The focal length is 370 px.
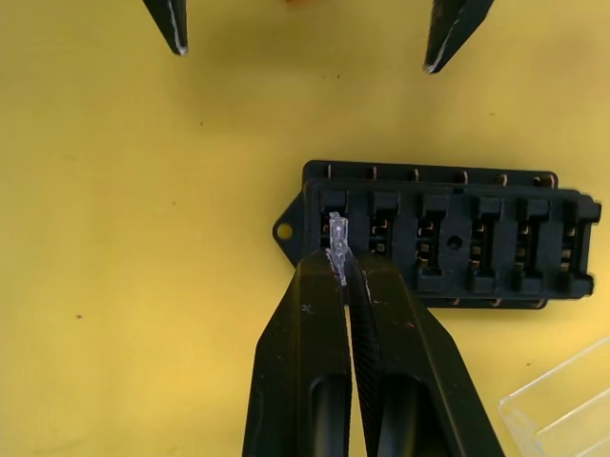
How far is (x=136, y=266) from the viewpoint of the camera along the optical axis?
0.421 ft

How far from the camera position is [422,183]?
113 mm

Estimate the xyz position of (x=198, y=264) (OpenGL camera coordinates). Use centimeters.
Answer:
(-3.7, -1.3, -12.9)

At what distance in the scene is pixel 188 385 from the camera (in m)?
0.131

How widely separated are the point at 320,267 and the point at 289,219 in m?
0.036

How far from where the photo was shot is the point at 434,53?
0.336 ft

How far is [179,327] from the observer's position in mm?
130

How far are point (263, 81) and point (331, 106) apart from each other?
0.024 m

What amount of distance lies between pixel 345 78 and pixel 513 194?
0.066 meters

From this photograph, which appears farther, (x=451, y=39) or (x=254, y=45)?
(x=254, y=45)

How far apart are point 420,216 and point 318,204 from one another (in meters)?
0.030

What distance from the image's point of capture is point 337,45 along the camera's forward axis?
0.128m

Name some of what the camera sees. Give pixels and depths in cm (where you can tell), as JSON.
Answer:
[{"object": "small grey translucent fuse", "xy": [339, 231], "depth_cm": 10.8}, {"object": "clear cover", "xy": [561, 408]}]

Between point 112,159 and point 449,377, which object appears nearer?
point 449,377

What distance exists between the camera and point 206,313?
0.130 metres

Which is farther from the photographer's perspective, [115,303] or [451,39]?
[115,303]

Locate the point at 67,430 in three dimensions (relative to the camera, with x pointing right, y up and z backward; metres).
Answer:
(-0.083, -0.071, -0.130)

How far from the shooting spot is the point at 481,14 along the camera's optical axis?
9.3cm
